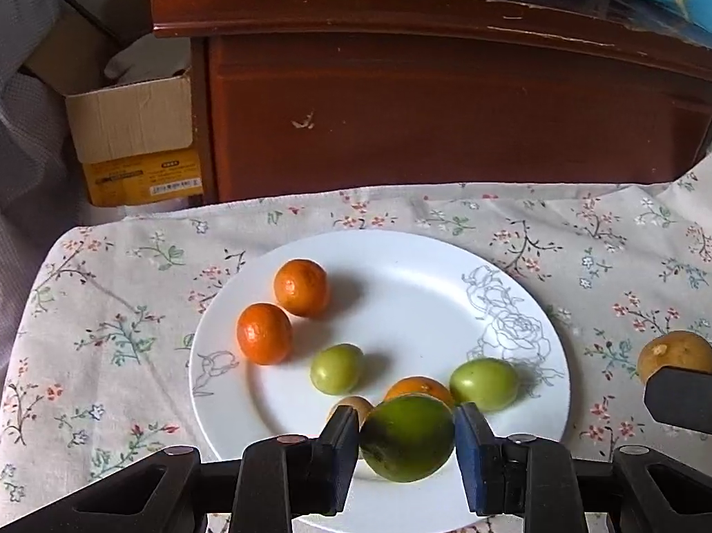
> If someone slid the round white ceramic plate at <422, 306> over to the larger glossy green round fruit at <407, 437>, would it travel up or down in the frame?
down
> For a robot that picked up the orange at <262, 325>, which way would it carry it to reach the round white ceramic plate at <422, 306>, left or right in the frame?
right
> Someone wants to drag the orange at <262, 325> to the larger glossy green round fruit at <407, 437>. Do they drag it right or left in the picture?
right
